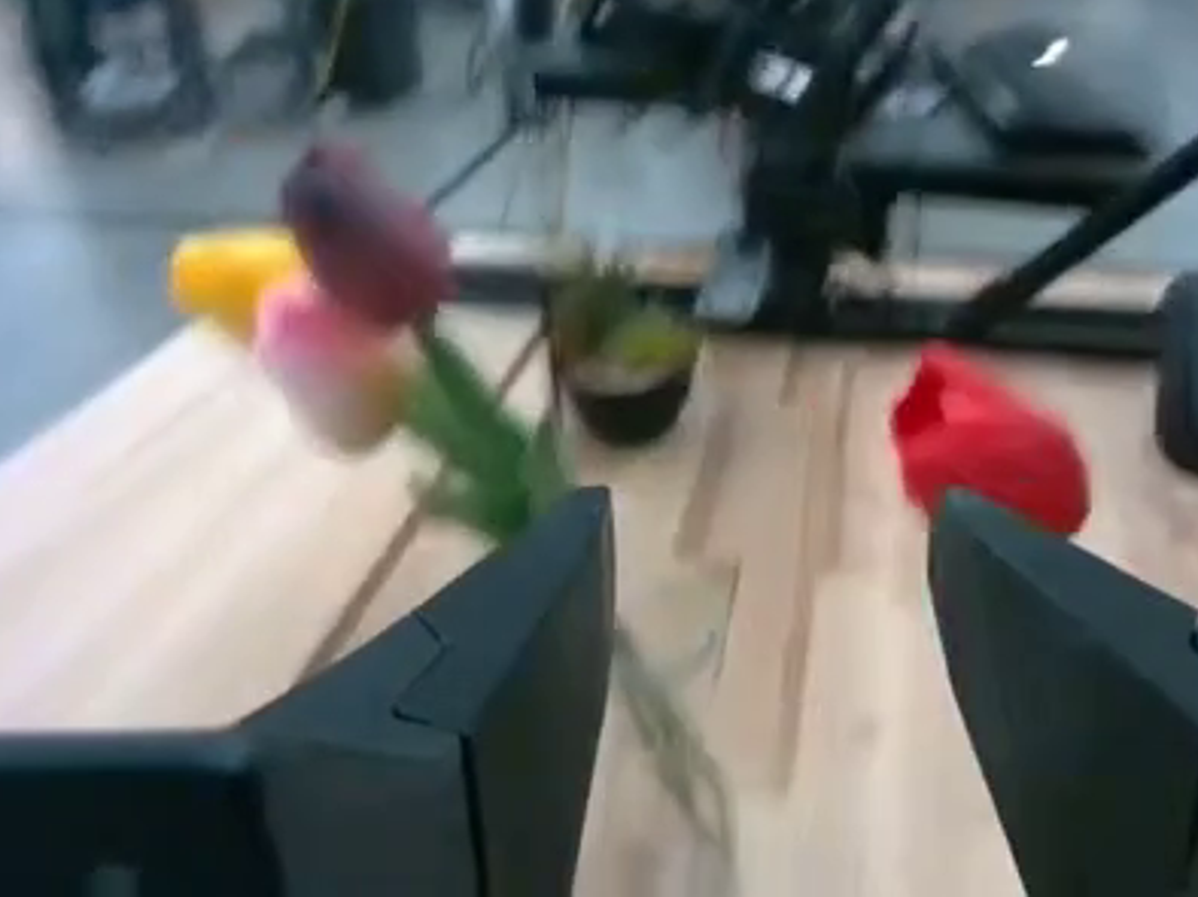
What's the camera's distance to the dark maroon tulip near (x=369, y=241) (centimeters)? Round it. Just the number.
22
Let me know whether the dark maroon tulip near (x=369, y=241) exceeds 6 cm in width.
No
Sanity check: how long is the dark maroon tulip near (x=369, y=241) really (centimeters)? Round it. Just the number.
4
